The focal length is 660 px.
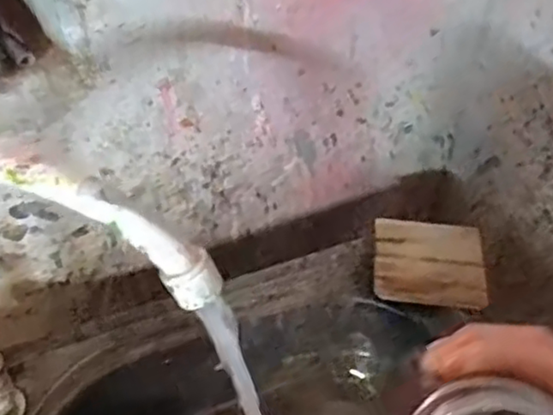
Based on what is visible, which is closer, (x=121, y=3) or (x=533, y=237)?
(x=121, y=3)

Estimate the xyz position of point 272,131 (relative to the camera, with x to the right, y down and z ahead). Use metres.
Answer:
(-0.004, -0.070, 0.607)

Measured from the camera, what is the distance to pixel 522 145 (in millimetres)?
658

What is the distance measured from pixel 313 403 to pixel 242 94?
0.31m

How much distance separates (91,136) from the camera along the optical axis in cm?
51.5

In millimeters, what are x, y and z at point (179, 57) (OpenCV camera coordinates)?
(-75, -117, 509)

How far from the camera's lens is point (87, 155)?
52.4 centimetres

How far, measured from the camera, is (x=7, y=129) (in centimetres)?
47.6

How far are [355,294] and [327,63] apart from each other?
21.3 centimetres

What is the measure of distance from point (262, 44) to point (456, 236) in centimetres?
26.4

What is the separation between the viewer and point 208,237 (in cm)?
66.1

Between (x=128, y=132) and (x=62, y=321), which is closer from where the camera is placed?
(x=128, y=132)

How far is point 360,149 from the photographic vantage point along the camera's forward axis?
68.9 centimetres

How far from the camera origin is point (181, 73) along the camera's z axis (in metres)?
0.52

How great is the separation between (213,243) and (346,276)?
14.2cm

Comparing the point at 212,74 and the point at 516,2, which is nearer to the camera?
the point at 212,74

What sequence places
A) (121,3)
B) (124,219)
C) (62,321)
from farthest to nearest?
(62,321), (121,3), (124,219)

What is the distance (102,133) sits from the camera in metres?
0.52

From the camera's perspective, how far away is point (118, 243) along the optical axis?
61.0 cm

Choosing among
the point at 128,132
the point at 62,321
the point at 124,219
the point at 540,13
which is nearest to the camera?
the point at 124,219

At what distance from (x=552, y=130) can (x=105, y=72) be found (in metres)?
0.40

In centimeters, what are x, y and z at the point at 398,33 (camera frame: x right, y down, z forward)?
(11.2, -16.0, 61.0)

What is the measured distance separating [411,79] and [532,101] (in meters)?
0.11
